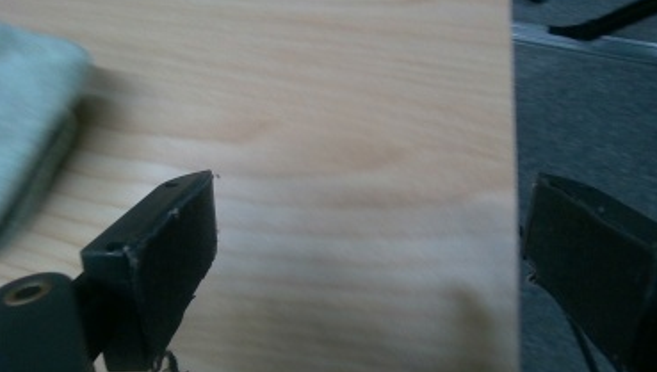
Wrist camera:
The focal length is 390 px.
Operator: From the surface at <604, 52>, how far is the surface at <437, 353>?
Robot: 1280 mm
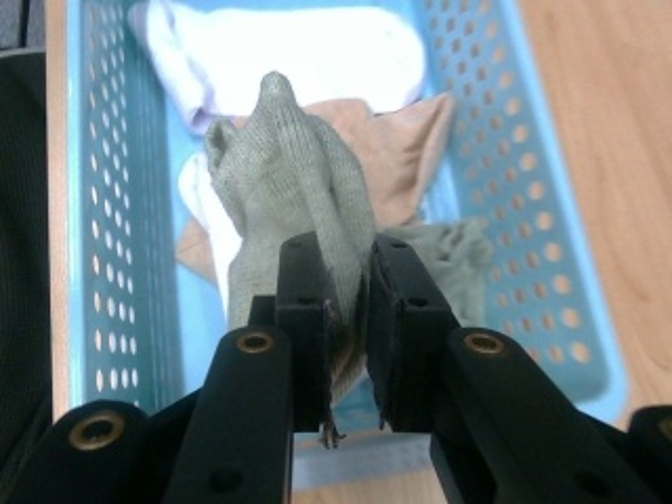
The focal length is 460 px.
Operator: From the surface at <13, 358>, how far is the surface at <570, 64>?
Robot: 411 mm
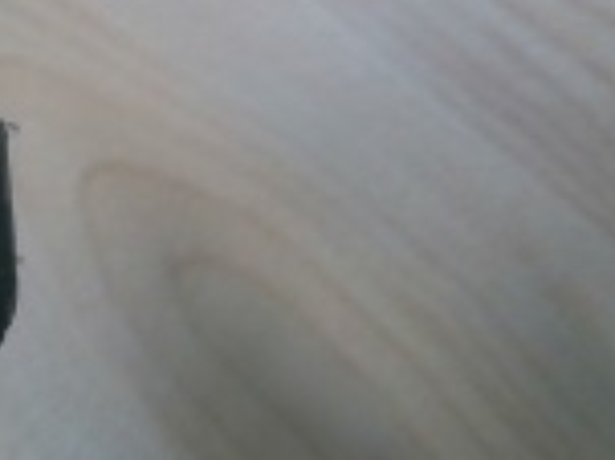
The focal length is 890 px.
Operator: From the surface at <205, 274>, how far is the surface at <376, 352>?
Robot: 27 mm
